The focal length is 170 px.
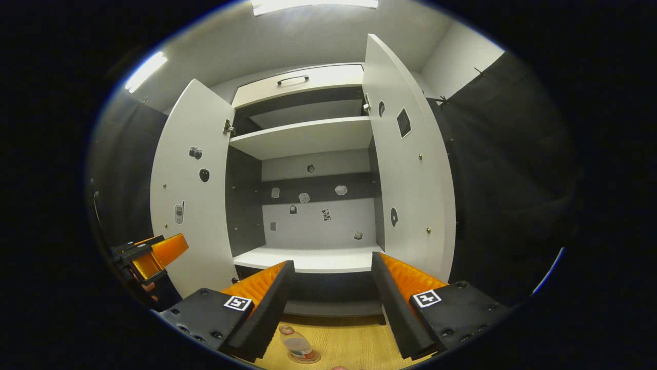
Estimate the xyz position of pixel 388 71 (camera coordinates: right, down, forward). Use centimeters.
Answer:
(10.8, -23.9, 20.8)

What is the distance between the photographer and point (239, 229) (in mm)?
519

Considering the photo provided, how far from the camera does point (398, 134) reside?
251 mm

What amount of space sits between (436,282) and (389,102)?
32.2 centimetres

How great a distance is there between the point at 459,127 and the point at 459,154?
0.22 metres

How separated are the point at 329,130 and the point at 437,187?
0.42 metres

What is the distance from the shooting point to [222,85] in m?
1.51

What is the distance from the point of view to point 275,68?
149.1cm

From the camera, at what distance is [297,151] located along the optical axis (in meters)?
0.66

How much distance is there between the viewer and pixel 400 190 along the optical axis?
280 mm

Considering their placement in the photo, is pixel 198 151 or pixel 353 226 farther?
pixel 353 226

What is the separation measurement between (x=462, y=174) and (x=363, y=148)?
0.67 meters

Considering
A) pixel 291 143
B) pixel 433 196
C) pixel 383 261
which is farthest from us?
pixel 291 143

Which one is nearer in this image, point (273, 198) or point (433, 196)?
point (433, 196)

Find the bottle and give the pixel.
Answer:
(298,347)

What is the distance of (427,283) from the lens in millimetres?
78

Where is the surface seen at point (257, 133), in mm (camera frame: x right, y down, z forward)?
(-229, -202, 462)

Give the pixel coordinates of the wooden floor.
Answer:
[354, 344]

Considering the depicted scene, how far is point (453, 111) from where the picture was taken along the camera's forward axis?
2.511 feet
